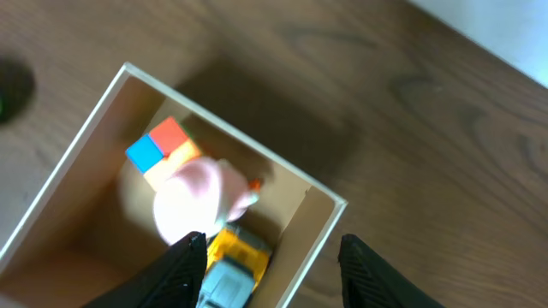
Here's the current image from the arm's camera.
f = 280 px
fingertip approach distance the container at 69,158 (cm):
9.3
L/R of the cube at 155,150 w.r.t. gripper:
left
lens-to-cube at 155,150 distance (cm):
22.5
